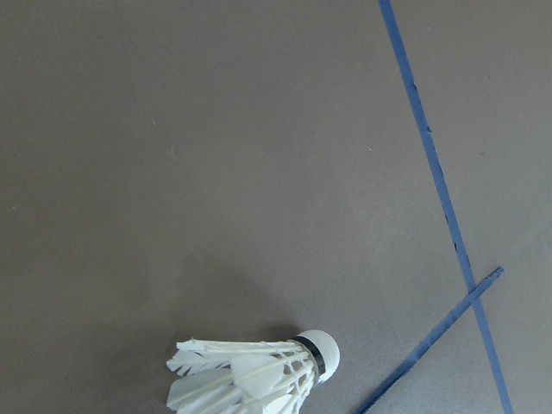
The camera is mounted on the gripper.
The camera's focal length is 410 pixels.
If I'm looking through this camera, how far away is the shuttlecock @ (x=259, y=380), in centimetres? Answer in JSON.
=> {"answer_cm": 17.4}
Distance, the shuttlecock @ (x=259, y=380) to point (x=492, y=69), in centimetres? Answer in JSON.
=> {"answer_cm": 28.7}
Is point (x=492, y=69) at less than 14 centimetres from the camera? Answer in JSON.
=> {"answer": false}
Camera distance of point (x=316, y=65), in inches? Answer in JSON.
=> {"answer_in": 9.0}
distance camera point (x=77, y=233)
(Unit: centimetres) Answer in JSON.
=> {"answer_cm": 17.2}
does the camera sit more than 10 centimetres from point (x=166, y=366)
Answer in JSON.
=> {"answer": true}
